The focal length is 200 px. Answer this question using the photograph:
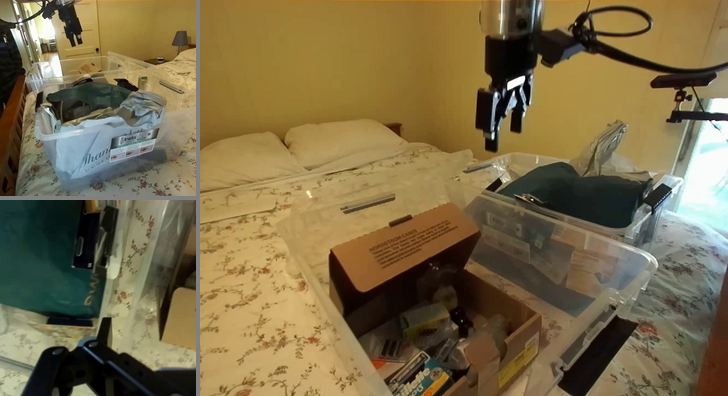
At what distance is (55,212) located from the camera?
1.002ft

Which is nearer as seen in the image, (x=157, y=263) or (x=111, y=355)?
(x=111, y=355)

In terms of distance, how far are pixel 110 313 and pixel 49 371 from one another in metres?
0.551

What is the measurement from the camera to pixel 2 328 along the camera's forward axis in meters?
0.437

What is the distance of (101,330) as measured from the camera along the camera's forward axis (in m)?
0.133

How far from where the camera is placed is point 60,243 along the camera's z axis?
1.076 ft

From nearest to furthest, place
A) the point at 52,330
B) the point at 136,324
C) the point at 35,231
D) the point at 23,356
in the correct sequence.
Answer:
the point at 35,231 → the point at 52,330 → the point at 136,324 → the point at 23,356

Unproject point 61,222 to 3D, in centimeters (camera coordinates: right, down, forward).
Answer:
(-5.4, -11.5, 31.7)

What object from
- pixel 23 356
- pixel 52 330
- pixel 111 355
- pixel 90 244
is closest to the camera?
pixel 111 355

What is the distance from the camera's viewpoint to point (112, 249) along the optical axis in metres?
0.277

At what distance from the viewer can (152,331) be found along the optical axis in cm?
61.5

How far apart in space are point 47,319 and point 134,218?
0.312 metres

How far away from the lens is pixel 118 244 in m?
0.272

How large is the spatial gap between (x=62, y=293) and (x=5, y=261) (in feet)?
0.331

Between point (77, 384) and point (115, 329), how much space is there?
55.1 centimetres

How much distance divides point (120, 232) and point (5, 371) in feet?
2.777

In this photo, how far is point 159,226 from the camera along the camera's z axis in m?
0.244

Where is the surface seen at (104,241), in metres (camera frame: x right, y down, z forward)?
(0.010, -0.078, 0.279)

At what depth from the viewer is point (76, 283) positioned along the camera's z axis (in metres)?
0.375

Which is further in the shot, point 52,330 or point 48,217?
point 52,330

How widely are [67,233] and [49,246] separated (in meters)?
0.036

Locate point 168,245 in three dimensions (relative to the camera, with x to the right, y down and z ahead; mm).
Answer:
(176, -131, 481)

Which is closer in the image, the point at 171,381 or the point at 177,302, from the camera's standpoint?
the point at 171,381
